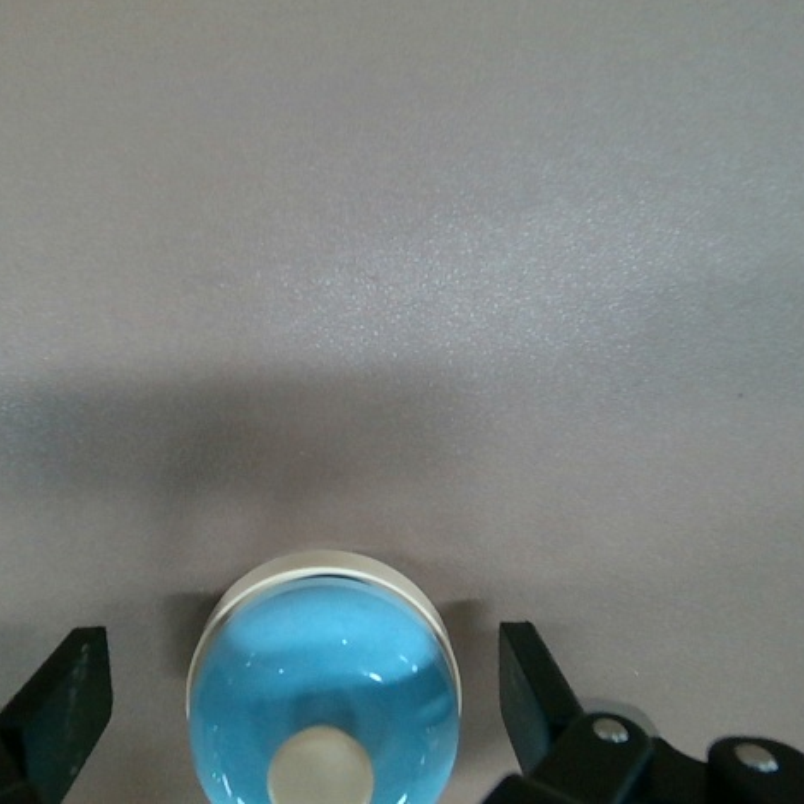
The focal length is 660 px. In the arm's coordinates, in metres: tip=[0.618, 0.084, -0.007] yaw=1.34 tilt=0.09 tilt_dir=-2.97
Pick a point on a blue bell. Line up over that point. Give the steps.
Blue bell: pixel (319, 697)
Where the gripper would land: (303, 637)
Gap right in the picture ≈ 0.006 m
Gap up in the picture ≈ 0.002 m
Picture right, in the arm's axes = (cos(yaw), sin(yaw)) = (cos(1.34), sin(1.34)) = (0.229, 0.973)
Picture up, in the arm's axes = (-sin(yaw), cos(yaw)) = (-0.973, 0.229)
Move = gap right × picture right + gap up × picture up = 0.006 × (0.229, 0.973) + 0.002 × (-0.973, 0.229) = (-0.001, 0.006) m
Target = tip + move = (0.618, 0.084) + (-0.001, 0.006) = (0.617, 0.090) m
Length of the move = √((-0.001)² + 0.006²) = 0.006 m
Lined up already (within 0.02 m)? 0.006 < 0.02, so yes
